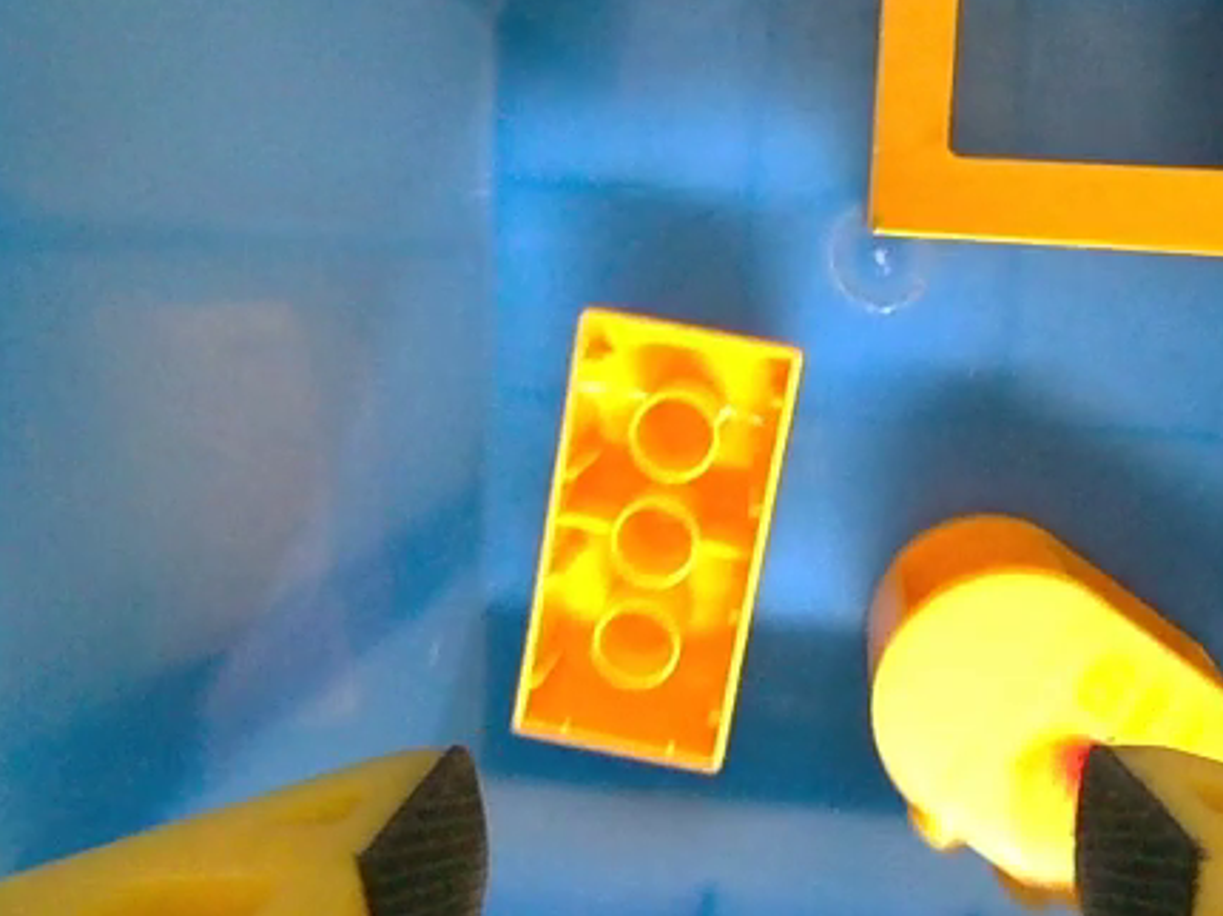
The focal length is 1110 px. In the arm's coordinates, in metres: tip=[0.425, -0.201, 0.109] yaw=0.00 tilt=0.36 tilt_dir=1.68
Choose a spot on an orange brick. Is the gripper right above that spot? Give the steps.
Orange brick: at (655, 536)
Where the gripper would land: (796, 552)
Offset right in the picture ≈ -0.020 m
Offset up in the picture ≈ 0.008 m
Picture right, in the arm's axes = (cos(yaw), sin(yaw)) = (cos(0.00), sin(0.00)) = (1.000, 0.000)
Picture up, in the arm's axes = (-sin(yaw), cos(yaw)) = (0.000, 1.000)
Move = offset right · picture right + offset up · picture up = -0.020 · (1.000, 0.000) + 0.008 · (0.000, 1.000) = (-0.020, 0.008) m
Goal = tip + move = (0.425, -0.201) + (-0.020, 0.008) = (0.405, -0.193) m
Distance to move = √((-0.020)² + 0.008²) = 0.022 m
Lined up (within 0.02 m)? 0.022 ≥ 0.02, so no
